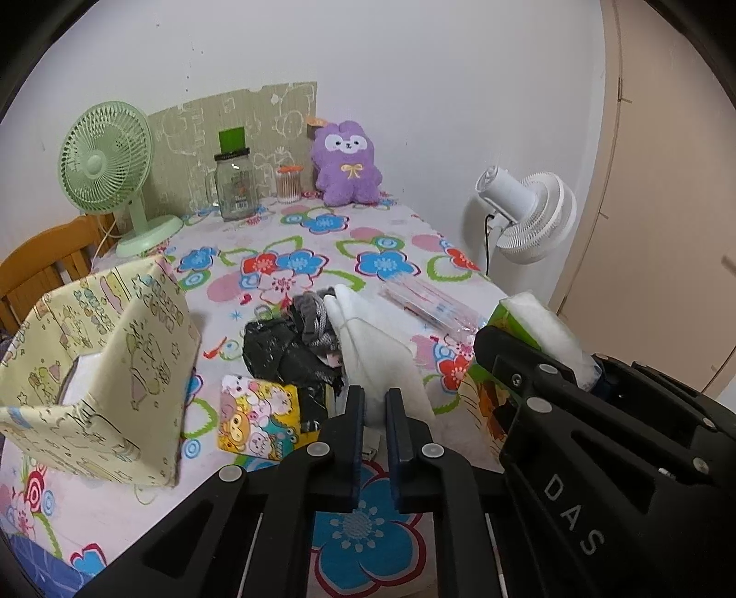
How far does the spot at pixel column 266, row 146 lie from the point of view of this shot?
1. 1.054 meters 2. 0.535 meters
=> 2. 0.535 meters
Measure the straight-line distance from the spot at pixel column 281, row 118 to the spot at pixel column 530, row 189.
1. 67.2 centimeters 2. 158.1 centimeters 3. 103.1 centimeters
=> 1. 67.2 centimeters
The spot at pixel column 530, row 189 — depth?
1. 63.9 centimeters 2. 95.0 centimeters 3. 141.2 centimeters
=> 1. 63.9 centimeters
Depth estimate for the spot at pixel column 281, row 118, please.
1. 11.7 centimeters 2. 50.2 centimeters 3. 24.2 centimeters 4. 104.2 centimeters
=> 2. 50.2 centimeters
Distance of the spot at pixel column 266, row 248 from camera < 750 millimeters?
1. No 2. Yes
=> 2. Yes
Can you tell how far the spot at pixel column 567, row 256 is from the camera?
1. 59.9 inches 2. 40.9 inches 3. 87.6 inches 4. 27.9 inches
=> 2. 40.9 inches
